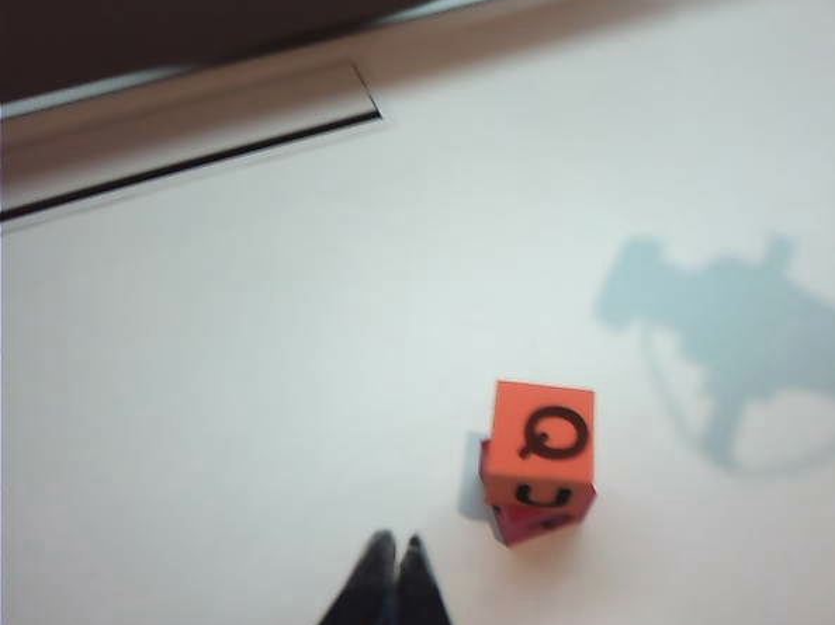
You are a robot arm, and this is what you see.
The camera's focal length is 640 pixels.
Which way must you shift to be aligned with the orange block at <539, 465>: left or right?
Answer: right
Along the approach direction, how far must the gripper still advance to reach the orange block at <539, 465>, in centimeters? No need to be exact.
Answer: 17
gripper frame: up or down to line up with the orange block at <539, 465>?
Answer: down
